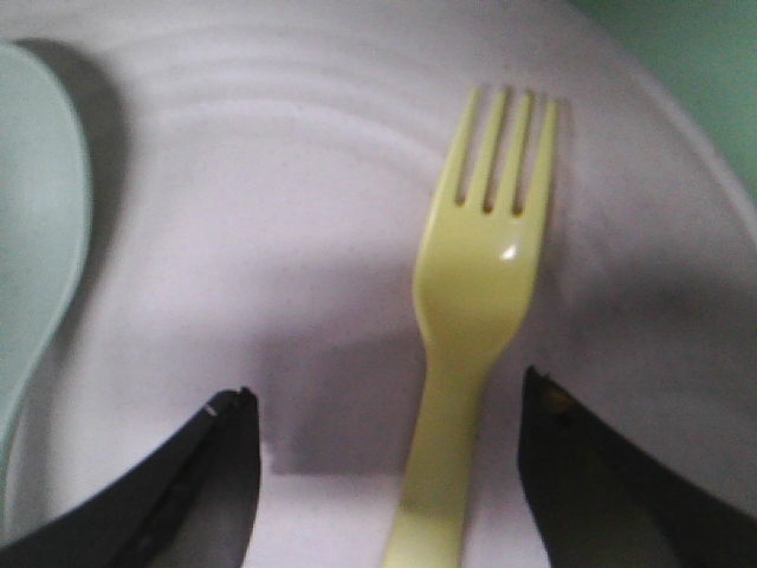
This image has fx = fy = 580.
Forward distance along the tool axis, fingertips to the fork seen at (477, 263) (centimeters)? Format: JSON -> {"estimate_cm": 1.8}
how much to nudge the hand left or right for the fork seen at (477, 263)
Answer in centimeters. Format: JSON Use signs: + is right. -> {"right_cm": 1.9}
